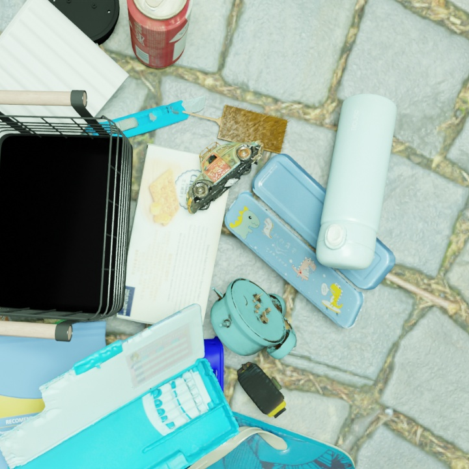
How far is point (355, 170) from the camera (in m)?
0.666
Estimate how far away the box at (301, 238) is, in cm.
73.0
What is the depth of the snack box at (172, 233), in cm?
71.8
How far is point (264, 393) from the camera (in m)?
0.704
